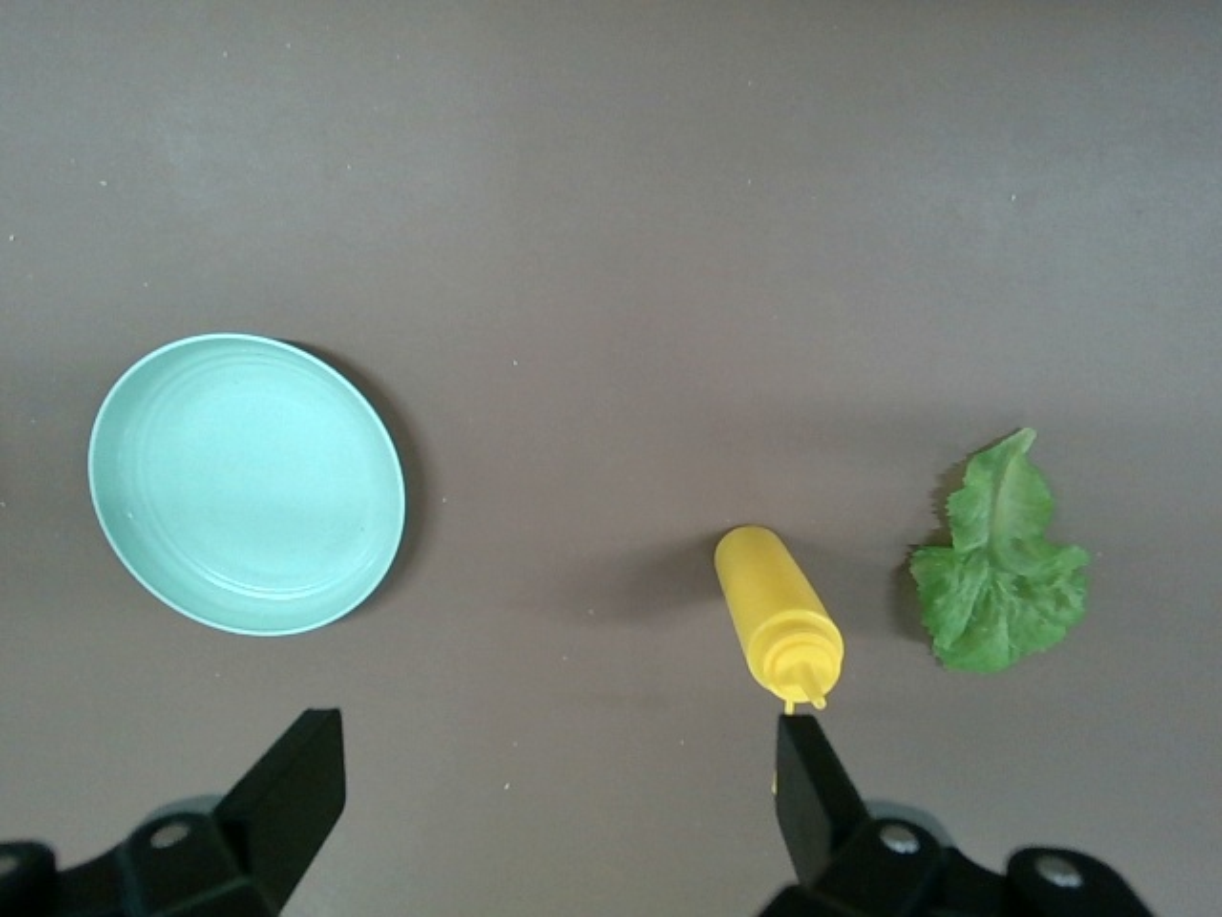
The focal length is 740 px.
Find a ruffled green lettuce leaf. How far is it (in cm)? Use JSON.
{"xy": [1001, 572], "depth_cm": 48.6}
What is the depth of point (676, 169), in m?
0.434
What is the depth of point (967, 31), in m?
0.415
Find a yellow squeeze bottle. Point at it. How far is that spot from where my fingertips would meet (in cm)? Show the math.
Where the fingertips would meet: at (567, 730), depth: about 16.4 cm
Yellow squeeze bottle: at (776, 612), depth: about 36.5 cm
Ahead = object depth - fingertip depth = 36.5 - 16.4 = 20.1 cm
Right of the fingertips: about 9.0 cm
Down from the fingertips: about 1.5 cm
Total distance = sqrt(ahead^2 + right^2 + down^2) = sqrt(20.1^2 + 9.0^2 + 1.5^2) = 22.1 cm
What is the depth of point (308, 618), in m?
0.489
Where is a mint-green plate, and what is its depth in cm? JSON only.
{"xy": [245, 482], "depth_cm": 48.1}
